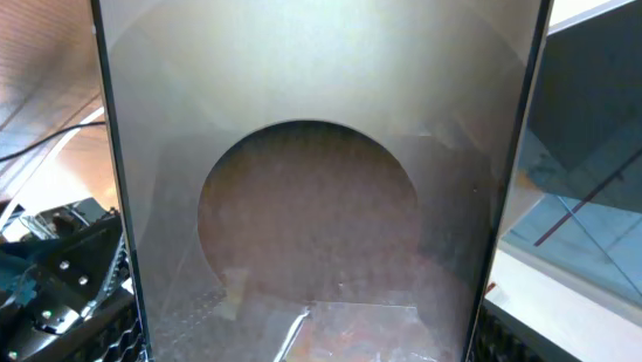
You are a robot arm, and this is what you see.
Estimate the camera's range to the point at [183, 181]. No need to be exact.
8 cm
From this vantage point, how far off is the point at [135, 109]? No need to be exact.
7 cm
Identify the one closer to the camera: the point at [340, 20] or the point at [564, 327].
the point at [340, 20]
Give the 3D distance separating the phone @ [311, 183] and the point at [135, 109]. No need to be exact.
4 cm
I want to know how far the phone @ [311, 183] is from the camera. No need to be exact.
8 cm
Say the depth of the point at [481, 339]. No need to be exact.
9 cm
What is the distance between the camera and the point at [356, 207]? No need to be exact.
8 cm
